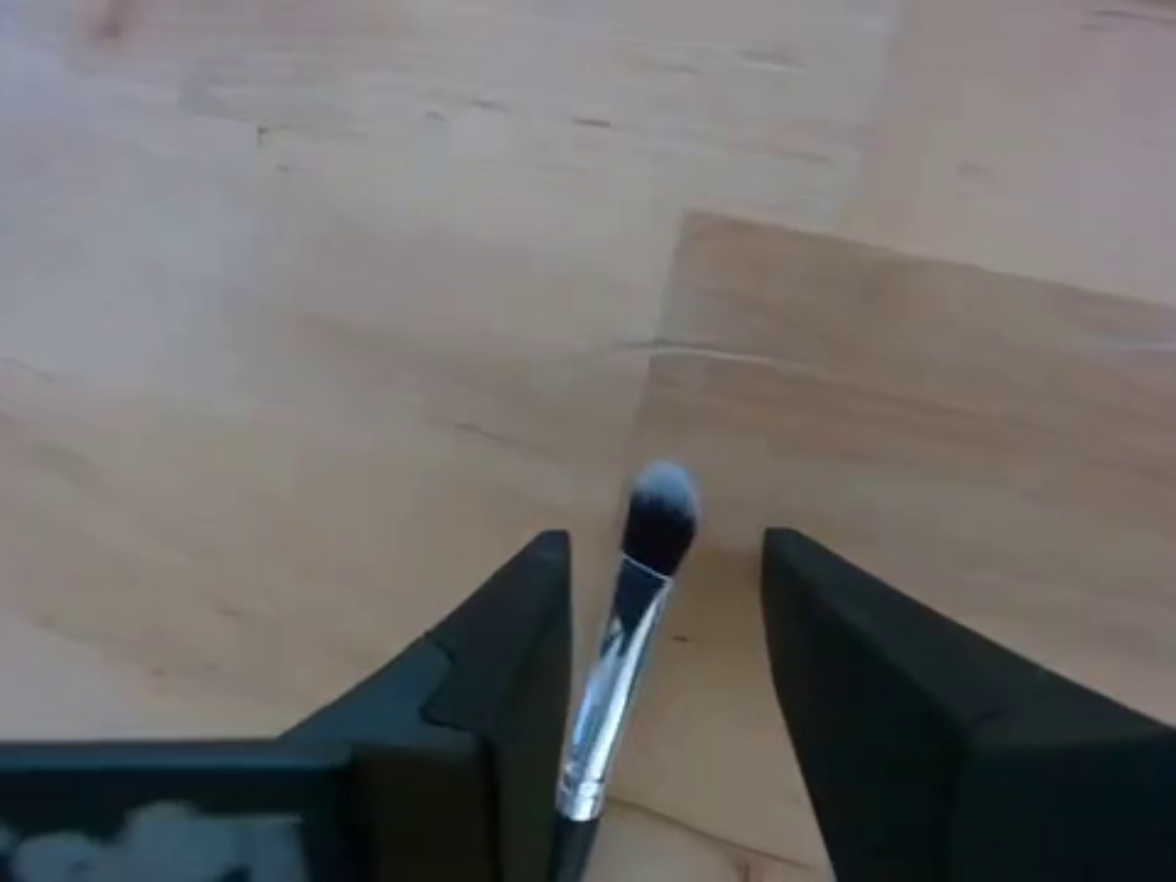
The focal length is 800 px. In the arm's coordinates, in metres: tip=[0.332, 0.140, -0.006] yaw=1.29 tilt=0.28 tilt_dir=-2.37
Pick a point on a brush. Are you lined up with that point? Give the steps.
Brush: at (628, 643)
Where the gripper would land: (687, 558)
Error right in the picture ≈ -0.008 m
Error up in the picture ≈ -0.014 m
Picture right, in the arm's axes = (cos(yaw), sin(yaw)) = (cos(1.29), sin(1.29)) = (0.277, 0.961)
Picture up, in the arm's axes = (-sin(yaw), cos(yaw)) = (-0.961, 0.277)
Move = error right * picture right + error up * picture up = -0.008 * (0.277, 0.961) + (-0.014) * (-0.961, 0.277) = (0.011, -0.012) m
Goal = tip + move = (0.332, 0.140) + (0.011, -0.012) = (0.343, 0.128) m
Distance to move = sqrt(0.011^2 + (-0.012)^2) = 0.016 m
Lined up (within 0.02 m)? 0.016 < 0.02, so yes
